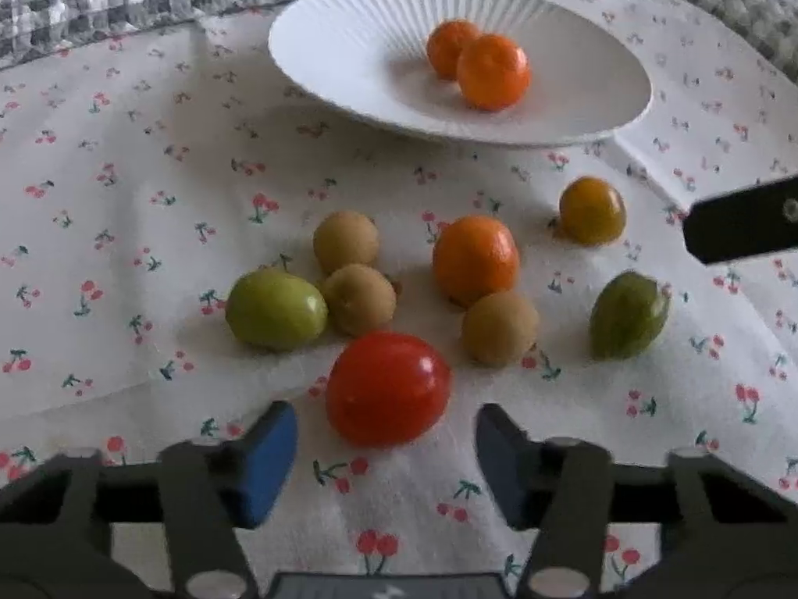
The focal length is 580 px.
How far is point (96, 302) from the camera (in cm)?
21.3
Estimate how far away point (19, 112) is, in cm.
30.4
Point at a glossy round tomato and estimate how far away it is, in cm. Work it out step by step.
Position in the image: (389, 388)
Edges: (326, 387), (450, 393)
Span in pixels = √((450 − 326)² + (393 − 387)²) = 124 px
Physical span ≈ 3.8 cm
Distance from the camera = focal length × physical span ÷ span in pixels = 580 × 3.8 ÷ 124 = 17.8 cm
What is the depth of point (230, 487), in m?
0.093
